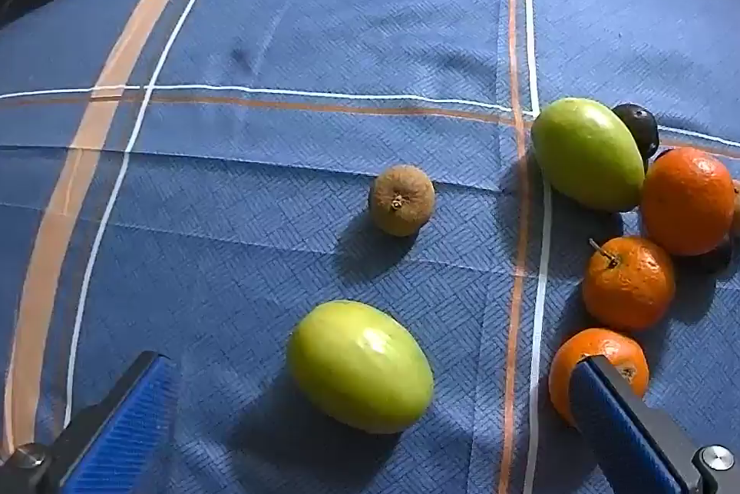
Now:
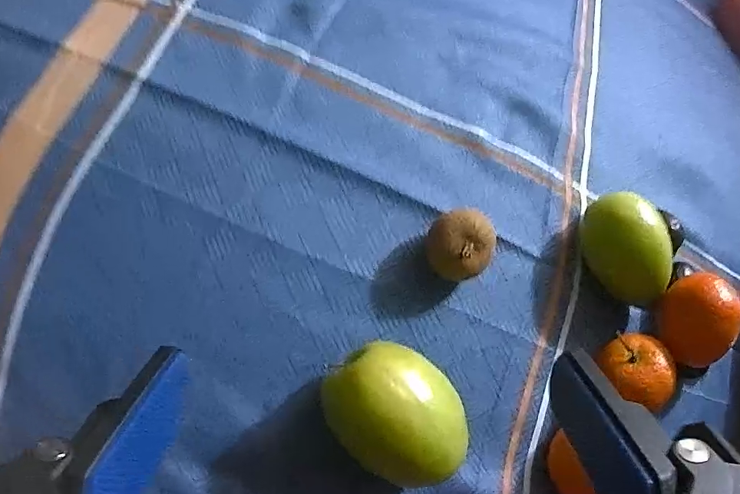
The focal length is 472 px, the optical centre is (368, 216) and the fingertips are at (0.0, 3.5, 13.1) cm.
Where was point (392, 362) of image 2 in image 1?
[331, 316]
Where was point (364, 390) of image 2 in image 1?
[307, 347]
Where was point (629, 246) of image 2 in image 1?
[580, 152]
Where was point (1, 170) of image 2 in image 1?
[44, 253]
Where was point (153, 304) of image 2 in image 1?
[164, 320]
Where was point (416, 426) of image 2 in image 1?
[360, 372]
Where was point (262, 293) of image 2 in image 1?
[244, 289]
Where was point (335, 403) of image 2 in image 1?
[292, 362]
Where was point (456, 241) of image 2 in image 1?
[385, 198]
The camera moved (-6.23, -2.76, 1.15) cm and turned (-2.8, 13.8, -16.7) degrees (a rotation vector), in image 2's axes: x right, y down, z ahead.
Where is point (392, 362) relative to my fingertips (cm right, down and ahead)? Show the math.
In image 1: (331, 316)
Lens distortion: small
With the camera's turn undone = (331, 316) rotated by (2.8, -13.8, 16.7) degrees = (189, 265)
Parallax in x = 189 - 392 = -203 px
Pixels from centre = 189 - 368 = -179 px
Depth = (focal length · move right - pixels from centre · move ahead) / parallax = (472 · (-6.23) - (-179) · 1.15) / (-203) = (-2940.56 - (-205.85)) / (-203) = -2734.71 / (-203) = 13.5 cm
Right of the camera ≈ 0.7 cm
Down from the camera ≈ 4.3 cm
From the fingertips = (right, down, depth) - fingertips = (0.7, 4.3, 13.5) - (0.0, 3.5, 13.1) = (0.7, 0.8, 0.4) cm
Between the fingers? yes
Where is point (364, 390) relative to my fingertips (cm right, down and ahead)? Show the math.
In image 1: (307, 347)
Lens distortion: small
With the camera's turn undone = (307, 347) rotated by (2.8, -13.8, 16.7) degrees = (153, 290)
Parallax in x = 153 - 364 = -211 px
Pixels from centre = 153 - 368 = -215 px
Depth = (focal length · move right - pixels from centre · move ahead) / parallax = (472 · (-6.23) - (-215) · 1.15) / (-211) = (-2940.56 - (-247.25)) / (-211) = -2693.31 / (-211) = 12.8 cm
Right of the camera ≈ -0.1 cm
Down from the camera ≈ 4.9 cm
From the fingertips = (right, down, depth) - fingertips = (-0.1, 4.9, 12.8) - (0.0, 3.5, 13.1) = (-0.1, 1.4, -0.3) cm
Between the fingers? maybe
